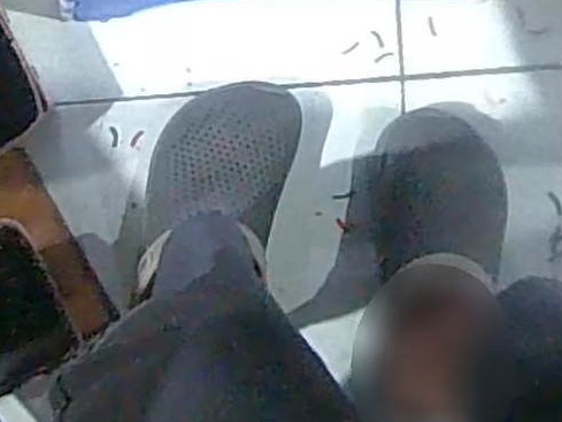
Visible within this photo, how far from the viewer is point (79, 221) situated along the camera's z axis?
65.9 centimetres

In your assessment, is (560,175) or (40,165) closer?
(40,165)

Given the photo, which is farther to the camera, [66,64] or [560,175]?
[560,175]

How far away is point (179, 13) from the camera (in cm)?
65.4

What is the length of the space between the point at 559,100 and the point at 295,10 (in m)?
0.23

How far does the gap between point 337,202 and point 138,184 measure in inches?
6.42

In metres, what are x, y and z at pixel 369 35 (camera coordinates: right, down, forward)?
(0.071, -0.142, 0.674)

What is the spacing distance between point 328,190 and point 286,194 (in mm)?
39

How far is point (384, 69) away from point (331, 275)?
17.3 cm

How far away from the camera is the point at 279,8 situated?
2.189 ft

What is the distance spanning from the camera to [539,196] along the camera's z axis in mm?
709

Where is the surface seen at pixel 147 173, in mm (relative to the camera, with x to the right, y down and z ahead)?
(-107, -30, 658)

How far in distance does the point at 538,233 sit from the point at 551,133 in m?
0.08

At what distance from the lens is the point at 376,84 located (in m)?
0.68

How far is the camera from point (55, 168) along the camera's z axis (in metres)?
0.65

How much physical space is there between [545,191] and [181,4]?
1.096 ft

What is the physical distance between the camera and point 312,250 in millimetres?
692

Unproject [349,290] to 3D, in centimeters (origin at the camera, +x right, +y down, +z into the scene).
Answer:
(5.5, 6.4, 69.6)

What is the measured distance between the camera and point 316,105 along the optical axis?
2.174 ft

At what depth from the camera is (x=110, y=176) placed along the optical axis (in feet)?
2.16
